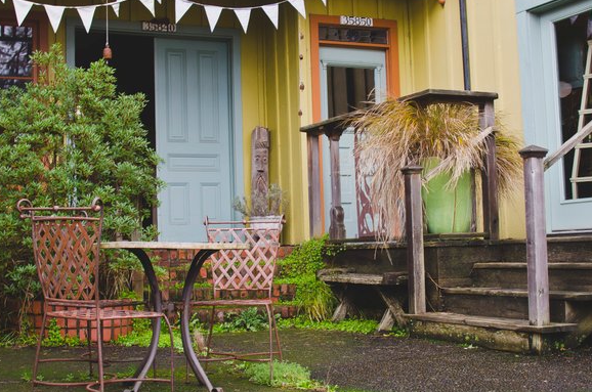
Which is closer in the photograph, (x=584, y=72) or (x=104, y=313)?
(x=104, y=313)

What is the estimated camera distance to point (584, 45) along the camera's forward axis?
710 centimetres

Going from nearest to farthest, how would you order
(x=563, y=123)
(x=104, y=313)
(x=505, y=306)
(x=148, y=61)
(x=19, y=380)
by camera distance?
(x=104, y=313) → (x=19, y=380) → (x=505, y=306) → (x=563, y=123) → (x=148, y=61)

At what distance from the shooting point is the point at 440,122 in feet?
19.9

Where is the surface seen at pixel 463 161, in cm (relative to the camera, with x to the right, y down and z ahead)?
(119, -25, 580)

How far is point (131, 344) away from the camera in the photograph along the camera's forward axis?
5.78m

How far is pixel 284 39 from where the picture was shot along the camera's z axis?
879 cm

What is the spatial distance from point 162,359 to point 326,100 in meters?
4.35

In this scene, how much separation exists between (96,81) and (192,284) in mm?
2711

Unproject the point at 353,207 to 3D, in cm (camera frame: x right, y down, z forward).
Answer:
(61, 12, 862)

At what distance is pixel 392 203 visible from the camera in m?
6.04

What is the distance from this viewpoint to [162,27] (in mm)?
8724

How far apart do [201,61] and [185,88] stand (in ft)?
1.19

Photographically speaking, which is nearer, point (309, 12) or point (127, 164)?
point (127, 164)

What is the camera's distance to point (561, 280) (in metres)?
5.29

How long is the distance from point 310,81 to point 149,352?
5.13m

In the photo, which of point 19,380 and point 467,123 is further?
point 467,123

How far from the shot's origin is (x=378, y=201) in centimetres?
611

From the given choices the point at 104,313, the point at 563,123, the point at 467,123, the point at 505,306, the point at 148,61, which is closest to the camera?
the point at 104,313

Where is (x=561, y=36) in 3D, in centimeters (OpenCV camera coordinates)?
(240, -144, 738)

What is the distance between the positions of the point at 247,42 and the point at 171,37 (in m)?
0.85

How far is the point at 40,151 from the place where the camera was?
607cm

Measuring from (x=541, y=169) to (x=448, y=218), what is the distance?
1.26 m
